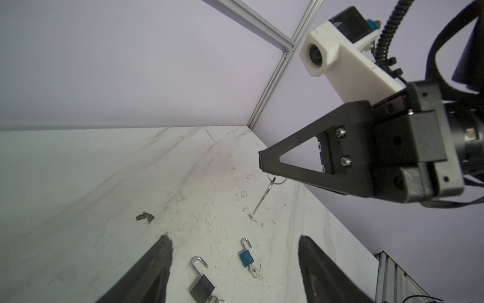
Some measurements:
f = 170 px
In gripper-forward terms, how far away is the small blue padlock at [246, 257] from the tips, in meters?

roughly 0.166 m

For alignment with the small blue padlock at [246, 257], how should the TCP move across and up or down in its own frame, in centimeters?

right 2.1 cm, then down 26.5 cm

